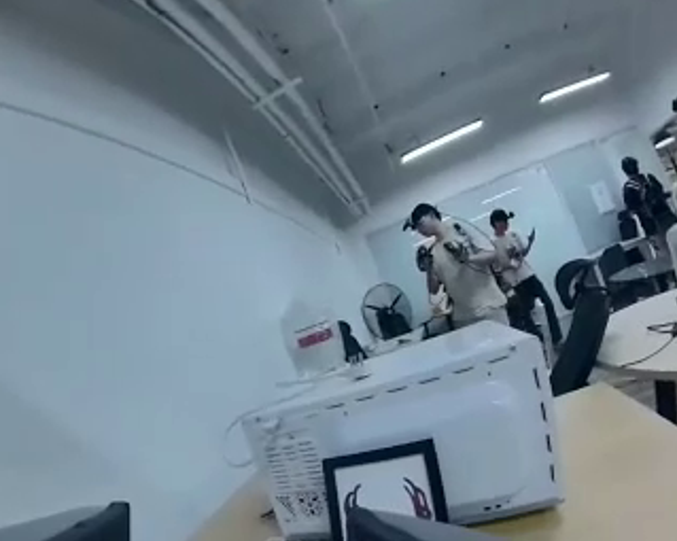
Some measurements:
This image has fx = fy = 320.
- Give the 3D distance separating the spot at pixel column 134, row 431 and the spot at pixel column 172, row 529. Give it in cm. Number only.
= 29.6
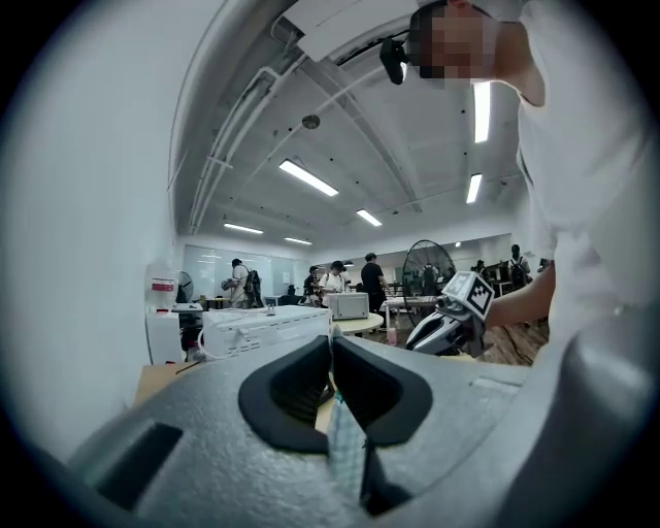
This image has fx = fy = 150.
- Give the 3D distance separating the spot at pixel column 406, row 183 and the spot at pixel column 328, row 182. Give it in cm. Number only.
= 199.0
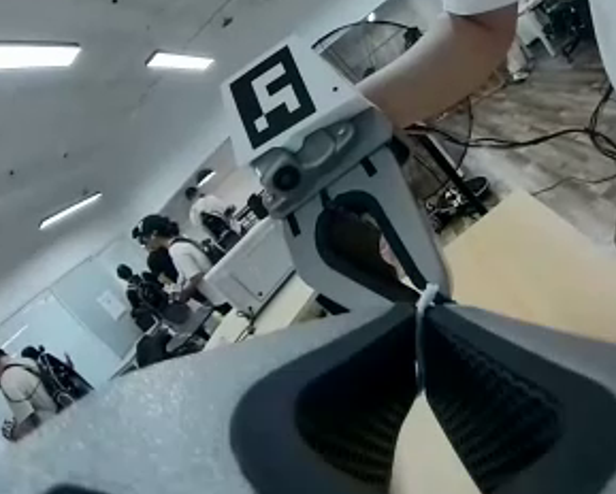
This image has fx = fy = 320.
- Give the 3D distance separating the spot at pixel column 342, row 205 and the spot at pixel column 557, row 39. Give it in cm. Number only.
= 454.2
